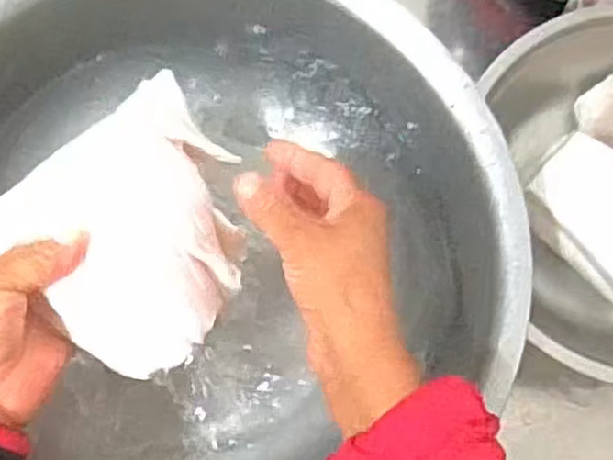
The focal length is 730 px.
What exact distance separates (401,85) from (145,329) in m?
0.238

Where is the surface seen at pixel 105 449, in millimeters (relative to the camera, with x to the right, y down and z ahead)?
(-131, 143, 454)

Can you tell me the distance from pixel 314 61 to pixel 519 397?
11.02 inches

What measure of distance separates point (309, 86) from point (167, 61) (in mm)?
105

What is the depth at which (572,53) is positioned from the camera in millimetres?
544

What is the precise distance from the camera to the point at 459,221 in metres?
0.479

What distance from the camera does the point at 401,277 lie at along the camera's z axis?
49.5 centimetres

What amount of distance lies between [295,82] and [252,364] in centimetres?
20.0

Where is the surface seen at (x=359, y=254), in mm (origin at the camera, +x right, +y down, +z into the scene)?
(24, 13, 362)

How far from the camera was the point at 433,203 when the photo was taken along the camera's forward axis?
49.0cm

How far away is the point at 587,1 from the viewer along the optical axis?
0.534 metres

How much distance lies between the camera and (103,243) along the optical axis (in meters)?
0.378

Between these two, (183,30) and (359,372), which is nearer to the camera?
(359,372)

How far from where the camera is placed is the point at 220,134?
515 millimetres

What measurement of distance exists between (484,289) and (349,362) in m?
0.126

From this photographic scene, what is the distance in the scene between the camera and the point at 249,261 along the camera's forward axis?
482 mm

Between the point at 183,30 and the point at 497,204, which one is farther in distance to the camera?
the point at 183,30

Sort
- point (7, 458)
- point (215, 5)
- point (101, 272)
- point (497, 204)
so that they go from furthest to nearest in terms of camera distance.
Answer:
point (215, 5) > point (497, 204) > point (101, 272) > point (7, 458)

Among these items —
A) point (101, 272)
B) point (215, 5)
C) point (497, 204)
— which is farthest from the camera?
point (215, 5)

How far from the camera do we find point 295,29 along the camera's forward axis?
1.703 ft

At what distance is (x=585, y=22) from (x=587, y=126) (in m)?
0.072

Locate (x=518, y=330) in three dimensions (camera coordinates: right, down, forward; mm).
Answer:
(116, 56, 422)

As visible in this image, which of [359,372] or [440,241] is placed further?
[440,241]
